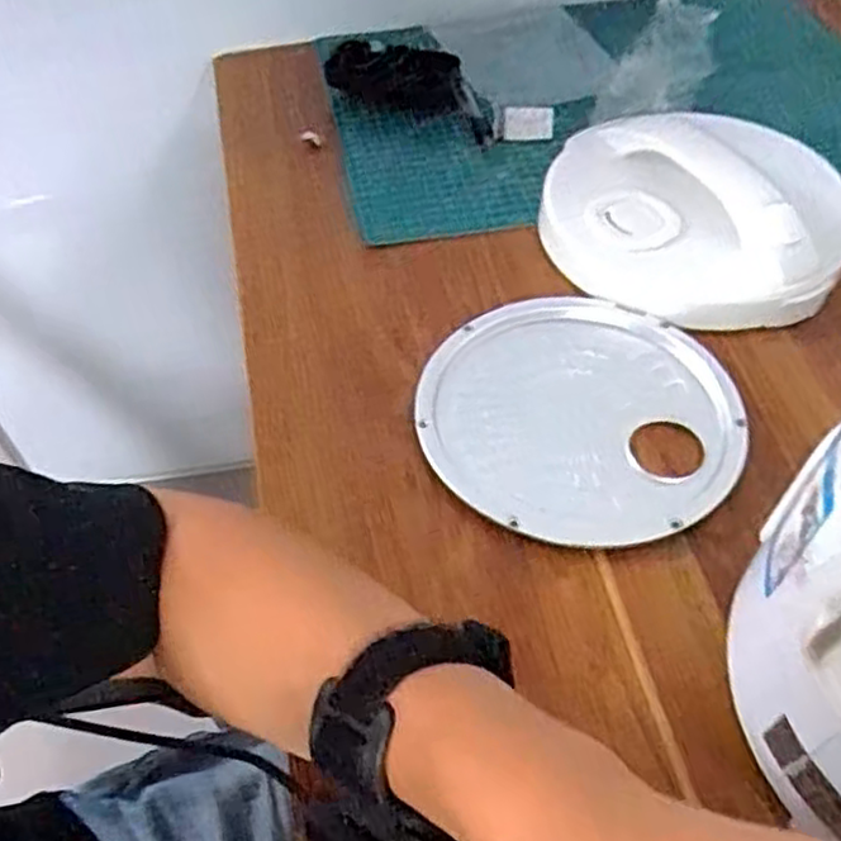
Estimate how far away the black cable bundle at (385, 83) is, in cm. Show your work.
Edges: (323, 71), (463, 92)
Physical size: about 11.9 cm
Apparent size = sqrt((463 - 323)^2 + (92 - 71)^2) = 142 px
Focal length: about 850 px
Distance from the camera = focal length * physical size / apparent size = 850 * 11.9 / 142 = 71.2 cm
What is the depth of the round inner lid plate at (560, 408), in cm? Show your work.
Edges: (414, 425), (749, 425)
Physical size: about 19.7 cm
Apparent size = 749 - 414 = 335 px
Distance from the camera = focal length * physical size / apparent size = 850 * 19.7 / 335 = 50.0 cm
